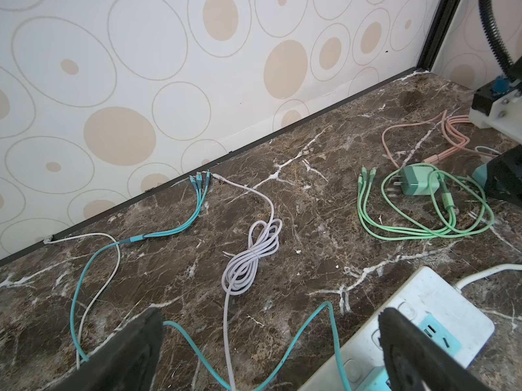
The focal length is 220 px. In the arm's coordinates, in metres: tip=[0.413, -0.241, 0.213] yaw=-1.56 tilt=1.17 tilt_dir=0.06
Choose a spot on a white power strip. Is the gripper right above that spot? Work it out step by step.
White power strip: at (427, 296)
Going straight down, the gripper lands at: (289, 366)
Error right in the image ≈ 0.159 m
Error up in the image ≈ 0.053 m
Image right, in the arm's axes = (cos(yaw), sin(yaw)) = (cos(-1.56), sin(-1.56)) = (0.011, -1.000)
Image up, in the arm's axes = (-sin(yaw), cos(yaw)) = (1.000, 0.011)
Move = error right * image right + error up * image up = 0.159 * (0.011, -1.000) + 0.053 * (1.000, 0.011) = (0.055, -0.158) m
Goal = tip + move = (0.413, -0.241) + (0.055, -0.158) = (0.468, -0.399) m
Length of the move = sqrt(0.055^2 + (-0.158)^2) = 0.167 m
Lined up (within 0.02 m)? 0.167 >= 0.02, so no
